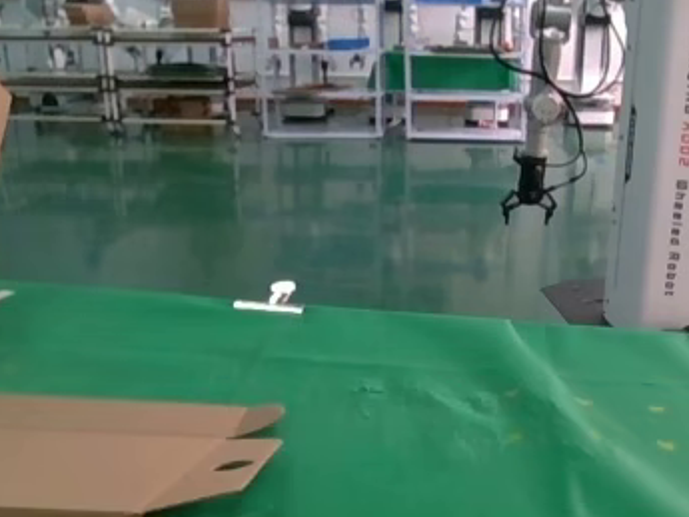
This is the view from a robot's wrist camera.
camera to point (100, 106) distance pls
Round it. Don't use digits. Five hundred seventy-six centimetres
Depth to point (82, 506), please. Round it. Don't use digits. Forty-two centimetres
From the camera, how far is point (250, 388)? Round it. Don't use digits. Sixty-six centimetres
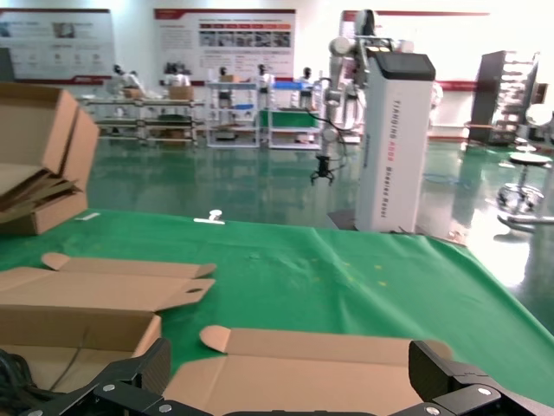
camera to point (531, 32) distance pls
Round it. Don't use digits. Four hundred seventy-seven centimetres
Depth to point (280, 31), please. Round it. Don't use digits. Five hundred thirteen centimetres
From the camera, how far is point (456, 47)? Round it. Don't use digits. Four hundred ninety-five centimetres
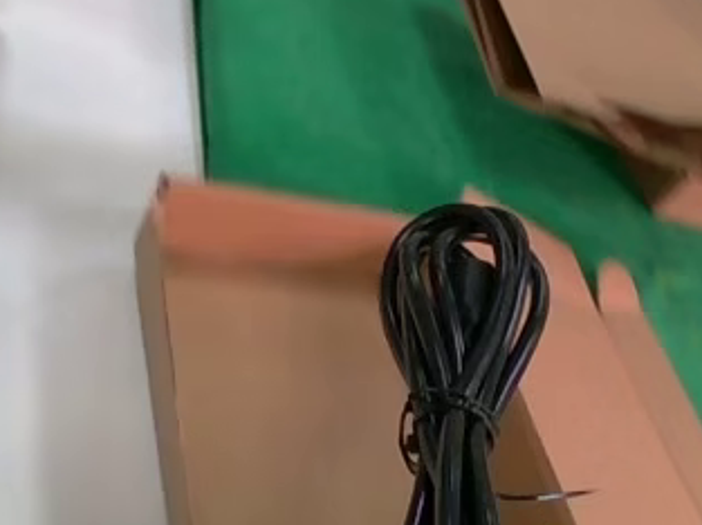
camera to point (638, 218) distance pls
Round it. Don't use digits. Seventy-eight centimetres
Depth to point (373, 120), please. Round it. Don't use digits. Sixty-nine centimetres
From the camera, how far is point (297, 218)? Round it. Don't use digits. Fifty-two centimetres
